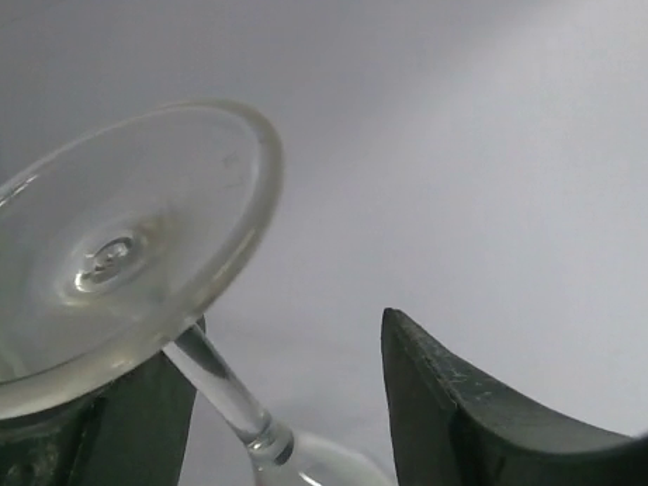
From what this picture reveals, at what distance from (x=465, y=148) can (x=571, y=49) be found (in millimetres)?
159

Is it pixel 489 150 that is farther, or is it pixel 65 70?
pixel 65 70

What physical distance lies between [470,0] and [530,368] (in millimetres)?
434

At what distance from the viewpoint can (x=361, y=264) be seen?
653 millimetres

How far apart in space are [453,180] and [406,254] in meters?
0.101

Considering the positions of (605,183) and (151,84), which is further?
(151,84)

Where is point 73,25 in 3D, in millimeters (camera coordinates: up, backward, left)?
(283, -712, 327)

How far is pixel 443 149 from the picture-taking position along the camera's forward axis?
2.107 ft

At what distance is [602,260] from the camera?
2.097 feet

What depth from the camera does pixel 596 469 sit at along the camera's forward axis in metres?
0.047

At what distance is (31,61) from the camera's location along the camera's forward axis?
72.2 centimetres

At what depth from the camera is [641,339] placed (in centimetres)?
64.6

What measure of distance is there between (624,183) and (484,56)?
0.708ft

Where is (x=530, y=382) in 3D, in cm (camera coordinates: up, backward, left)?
(-16.7, -65.4, -24.6)

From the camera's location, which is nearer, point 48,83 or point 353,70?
point 353,70

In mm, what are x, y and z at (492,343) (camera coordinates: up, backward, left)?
(-119, -651, -199)

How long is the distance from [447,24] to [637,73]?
21.9cm

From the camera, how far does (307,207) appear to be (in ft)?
2.169

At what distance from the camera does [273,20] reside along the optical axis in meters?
0.668

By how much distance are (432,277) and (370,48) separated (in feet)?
0.914

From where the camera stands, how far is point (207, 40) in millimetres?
681
